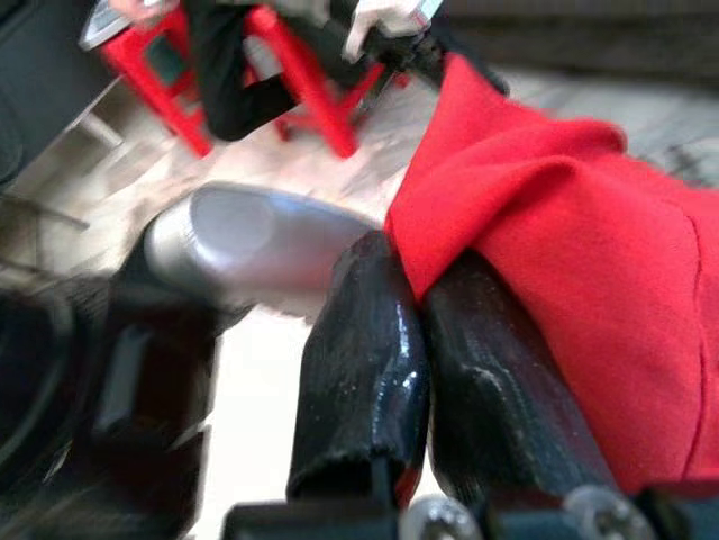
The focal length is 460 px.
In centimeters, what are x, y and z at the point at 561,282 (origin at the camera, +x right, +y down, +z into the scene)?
(2.8, 0.2, 6.3)

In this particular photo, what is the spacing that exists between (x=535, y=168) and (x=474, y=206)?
11 millimetres

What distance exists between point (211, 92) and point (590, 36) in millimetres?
818

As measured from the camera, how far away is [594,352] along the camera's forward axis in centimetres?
6.2

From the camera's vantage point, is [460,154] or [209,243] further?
[209,243]

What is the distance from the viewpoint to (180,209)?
0.29 metres

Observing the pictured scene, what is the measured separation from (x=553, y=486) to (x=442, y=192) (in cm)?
4.5

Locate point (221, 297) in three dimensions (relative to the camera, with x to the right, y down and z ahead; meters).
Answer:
(-0.090, 0.021, 0.300)

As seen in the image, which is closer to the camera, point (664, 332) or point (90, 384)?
point (664, 332)

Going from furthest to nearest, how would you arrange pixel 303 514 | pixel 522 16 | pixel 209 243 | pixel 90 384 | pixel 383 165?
pixel 383 165 → pixel 522 16 → pixel 209 243 → pixel 90 384 → pixel 303 514

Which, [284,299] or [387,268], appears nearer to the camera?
[387,268]

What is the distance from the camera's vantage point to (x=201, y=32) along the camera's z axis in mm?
1013

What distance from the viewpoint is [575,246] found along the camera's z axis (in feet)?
0.21

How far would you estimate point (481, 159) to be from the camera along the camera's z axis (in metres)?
0.08

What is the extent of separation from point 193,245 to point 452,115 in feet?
0.71

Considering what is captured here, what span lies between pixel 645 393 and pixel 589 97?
3.246 ft

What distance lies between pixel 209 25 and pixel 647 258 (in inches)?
45.02

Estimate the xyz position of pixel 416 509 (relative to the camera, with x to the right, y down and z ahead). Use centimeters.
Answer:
(0.7, 3.0, 5.6)

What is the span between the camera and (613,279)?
62 millimetres

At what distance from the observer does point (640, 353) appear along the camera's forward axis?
2.37 inches

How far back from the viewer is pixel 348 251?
73mm

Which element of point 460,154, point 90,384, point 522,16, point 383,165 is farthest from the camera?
point 383,165

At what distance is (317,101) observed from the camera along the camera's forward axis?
1.20m
